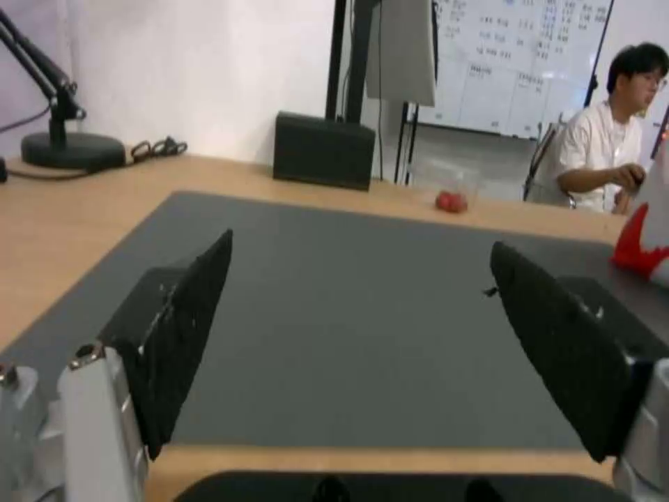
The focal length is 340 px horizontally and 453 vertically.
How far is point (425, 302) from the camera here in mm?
349

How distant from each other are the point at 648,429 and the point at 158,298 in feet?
0.380

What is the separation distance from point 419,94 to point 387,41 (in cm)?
27.2

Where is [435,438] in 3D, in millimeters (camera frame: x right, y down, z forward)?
(64, 89, 212)

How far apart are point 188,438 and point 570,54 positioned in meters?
3.701

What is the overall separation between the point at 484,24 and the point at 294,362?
124.04 inches

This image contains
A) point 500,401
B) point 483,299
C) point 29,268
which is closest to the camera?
point 500,401

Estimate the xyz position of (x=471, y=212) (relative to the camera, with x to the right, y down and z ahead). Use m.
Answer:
(0.280, -0.060, 0.687)

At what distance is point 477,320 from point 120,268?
346mm

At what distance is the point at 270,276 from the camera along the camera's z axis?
1.135ft

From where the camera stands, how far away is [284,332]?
0.909 ft

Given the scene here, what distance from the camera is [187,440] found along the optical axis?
188mm

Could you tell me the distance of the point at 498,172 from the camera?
3257mm

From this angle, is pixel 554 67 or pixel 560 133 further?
pixel 554 67

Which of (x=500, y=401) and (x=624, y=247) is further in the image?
(x=624, y=247)

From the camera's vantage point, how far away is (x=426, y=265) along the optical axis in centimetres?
42.6

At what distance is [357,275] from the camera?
377 millimetres

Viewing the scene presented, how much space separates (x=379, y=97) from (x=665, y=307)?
1.838m

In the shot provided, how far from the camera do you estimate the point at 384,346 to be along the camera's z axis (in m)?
0.279

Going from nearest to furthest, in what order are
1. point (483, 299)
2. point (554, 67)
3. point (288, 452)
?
point (288, 452) → point (483, 299) → point (554, 67)

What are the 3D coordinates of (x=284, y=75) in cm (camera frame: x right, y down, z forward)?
(-10.9, -29.4, 75.1)

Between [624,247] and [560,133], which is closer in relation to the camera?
[624,247]

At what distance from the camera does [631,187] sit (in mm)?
1582
